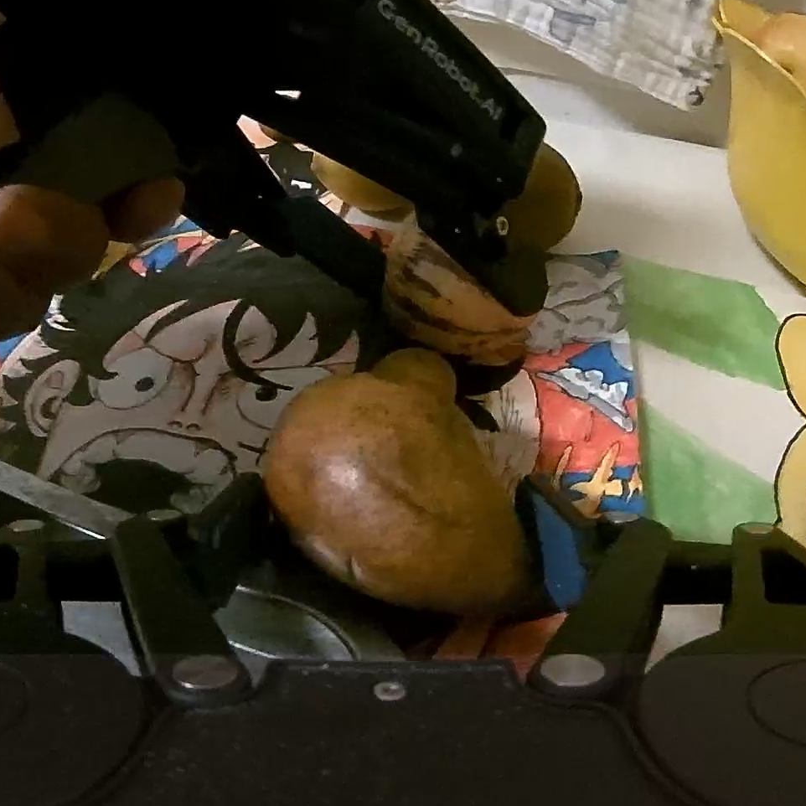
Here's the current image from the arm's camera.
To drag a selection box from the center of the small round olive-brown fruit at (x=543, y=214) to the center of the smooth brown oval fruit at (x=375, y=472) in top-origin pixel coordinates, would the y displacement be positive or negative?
positive
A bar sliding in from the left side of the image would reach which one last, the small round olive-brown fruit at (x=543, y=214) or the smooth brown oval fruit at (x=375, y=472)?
the small round olive-brown fruit
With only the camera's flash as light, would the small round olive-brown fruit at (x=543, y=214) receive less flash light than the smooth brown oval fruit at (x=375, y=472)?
yes
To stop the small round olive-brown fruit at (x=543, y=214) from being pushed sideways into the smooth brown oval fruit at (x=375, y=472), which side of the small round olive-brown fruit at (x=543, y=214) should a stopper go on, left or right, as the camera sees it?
left
